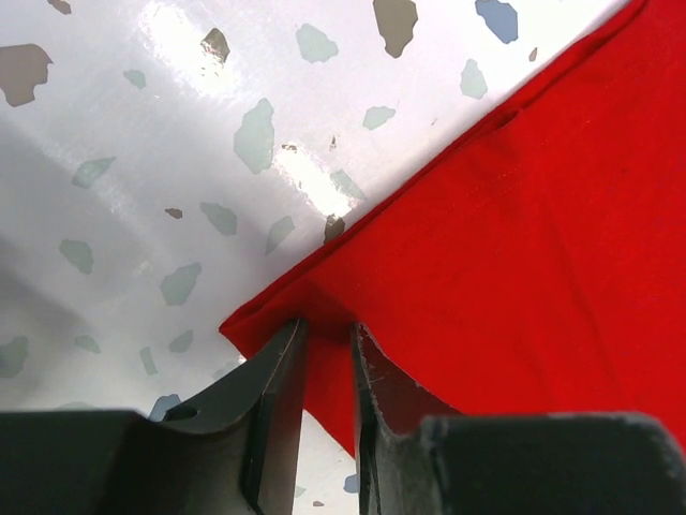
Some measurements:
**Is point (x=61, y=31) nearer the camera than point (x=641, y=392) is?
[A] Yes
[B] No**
A

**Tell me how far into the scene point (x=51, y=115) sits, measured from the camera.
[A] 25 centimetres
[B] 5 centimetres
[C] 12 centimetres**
C

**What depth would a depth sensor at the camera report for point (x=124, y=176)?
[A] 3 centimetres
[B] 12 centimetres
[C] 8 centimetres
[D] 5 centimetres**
B

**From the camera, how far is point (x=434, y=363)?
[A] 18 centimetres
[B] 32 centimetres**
A

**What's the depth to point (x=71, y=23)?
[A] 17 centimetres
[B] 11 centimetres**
B

